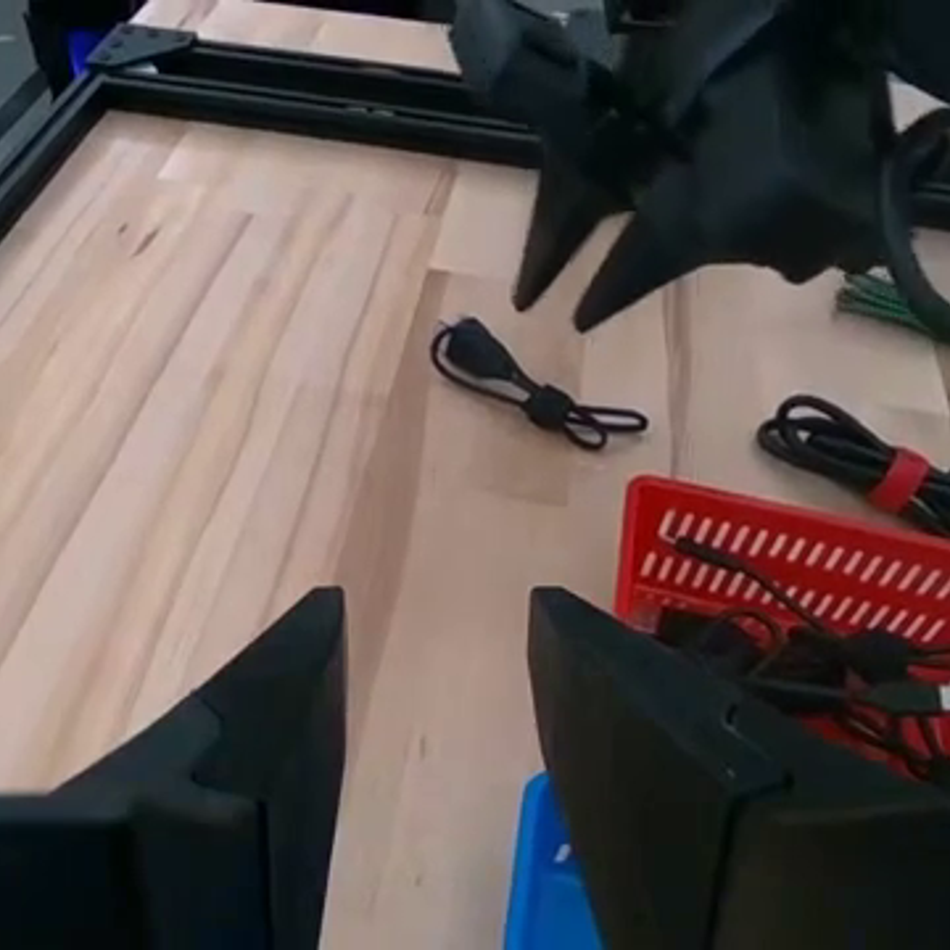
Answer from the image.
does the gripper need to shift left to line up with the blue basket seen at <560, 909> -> no
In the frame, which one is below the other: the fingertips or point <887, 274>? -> the fingertips
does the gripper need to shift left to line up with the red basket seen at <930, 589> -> no
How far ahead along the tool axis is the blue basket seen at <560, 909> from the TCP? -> about 12.1 cm
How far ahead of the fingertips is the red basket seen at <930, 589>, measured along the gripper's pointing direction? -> about 18.8 cm
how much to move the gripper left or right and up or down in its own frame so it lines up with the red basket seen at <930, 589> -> 19.9 cm right, 8.9 cm down
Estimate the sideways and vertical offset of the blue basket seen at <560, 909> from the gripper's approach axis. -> 5.4 cm right, 17.4 cm down
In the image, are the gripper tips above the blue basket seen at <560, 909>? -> yes
